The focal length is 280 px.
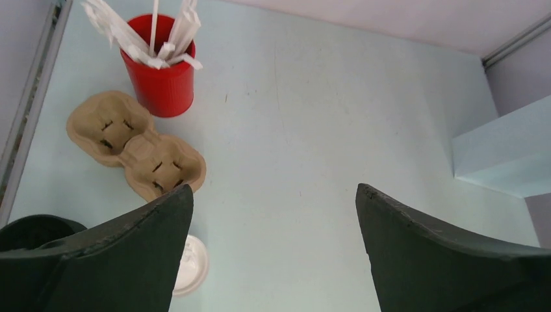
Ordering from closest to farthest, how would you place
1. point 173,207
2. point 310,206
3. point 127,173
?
point 173,207
point 127,173
point 310,206

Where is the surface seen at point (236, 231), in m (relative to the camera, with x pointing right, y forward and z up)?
(-0.074, 0.504, -0.134)

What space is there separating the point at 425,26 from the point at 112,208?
0.883 m

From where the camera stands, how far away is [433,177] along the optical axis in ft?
2.184

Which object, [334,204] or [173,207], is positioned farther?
[334,204]

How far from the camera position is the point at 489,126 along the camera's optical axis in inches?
25.06

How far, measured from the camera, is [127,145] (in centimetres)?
42.4

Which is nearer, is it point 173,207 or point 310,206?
point 173,207

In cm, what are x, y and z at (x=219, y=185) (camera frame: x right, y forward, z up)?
(-10.8, 52.3, -5.3)

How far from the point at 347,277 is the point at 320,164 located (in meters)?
0.229

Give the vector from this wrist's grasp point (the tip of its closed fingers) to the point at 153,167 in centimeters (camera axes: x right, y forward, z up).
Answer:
(-20.3, 31.2, 0.1)

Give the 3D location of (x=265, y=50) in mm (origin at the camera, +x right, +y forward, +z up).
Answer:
(-27, 654, 251)

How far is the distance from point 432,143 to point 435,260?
71.9 cm

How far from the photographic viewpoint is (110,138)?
461 millimetres

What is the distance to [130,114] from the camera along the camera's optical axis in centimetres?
45.7

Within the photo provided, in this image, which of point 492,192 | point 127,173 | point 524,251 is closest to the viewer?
point 524,251

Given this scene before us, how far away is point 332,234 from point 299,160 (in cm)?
16.3

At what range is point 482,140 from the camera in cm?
64.6

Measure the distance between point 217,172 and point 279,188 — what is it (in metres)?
0.125

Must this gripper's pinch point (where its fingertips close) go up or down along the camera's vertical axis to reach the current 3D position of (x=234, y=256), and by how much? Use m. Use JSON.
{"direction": "down", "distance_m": 0.157}

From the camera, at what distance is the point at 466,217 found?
0.654 meters

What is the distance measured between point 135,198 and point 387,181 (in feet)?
1.688

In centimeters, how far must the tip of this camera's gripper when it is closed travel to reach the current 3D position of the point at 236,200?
38.6

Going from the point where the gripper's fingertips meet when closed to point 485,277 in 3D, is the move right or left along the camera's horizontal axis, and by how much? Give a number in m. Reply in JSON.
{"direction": "right", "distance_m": 0.045}

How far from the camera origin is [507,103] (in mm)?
844

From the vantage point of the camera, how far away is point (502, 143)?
23.57 inches

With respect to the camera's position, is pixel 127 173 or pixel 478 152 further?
pixel 478 152
